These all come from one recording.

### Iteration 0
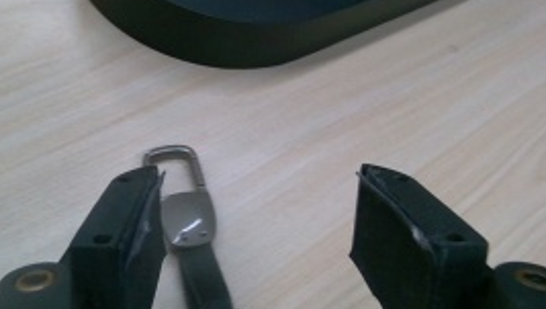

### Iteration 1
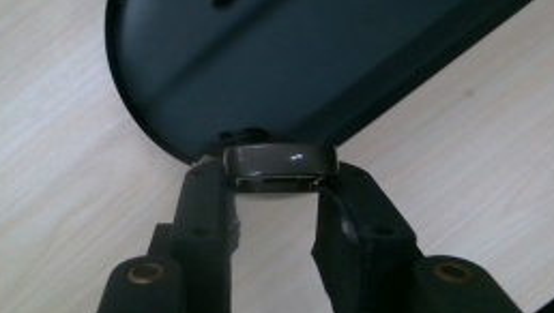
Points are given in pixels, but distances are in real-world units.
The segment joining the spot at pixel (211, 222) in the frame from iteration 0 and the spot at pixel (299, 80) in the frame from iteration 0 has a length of 0.089 m.
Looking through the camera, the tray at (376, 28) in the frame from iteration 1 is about 0.282 m away.

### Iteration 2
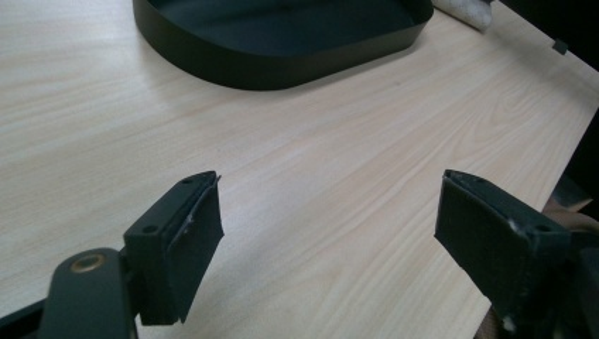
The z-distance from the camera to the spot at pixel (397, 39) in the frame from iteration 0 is 0.250 m.
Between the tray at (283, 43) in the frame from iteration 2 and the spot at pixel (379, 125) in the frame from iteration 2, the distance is 0.101 m.
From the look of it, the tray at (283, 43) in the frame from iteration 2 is 0.244 m from the camera.
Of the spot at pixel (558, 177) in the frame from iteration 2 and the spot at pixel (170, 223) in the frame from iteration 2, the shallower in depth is the spot at pixel (170, 223) in the frame from iteration 2.
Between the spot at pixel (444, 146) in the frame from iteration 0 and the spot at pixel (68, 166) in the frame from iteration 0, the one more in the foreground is the spot at pixel (68, 166) in the frame from iteration 0.
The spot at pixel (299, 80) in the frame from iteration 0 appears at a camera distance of 0.213 m.
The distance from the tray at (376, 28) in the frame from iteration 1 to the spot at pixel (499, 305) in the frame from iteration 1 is 0.237 m.
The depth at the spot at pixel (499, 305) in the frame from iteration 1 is 0.067 m.
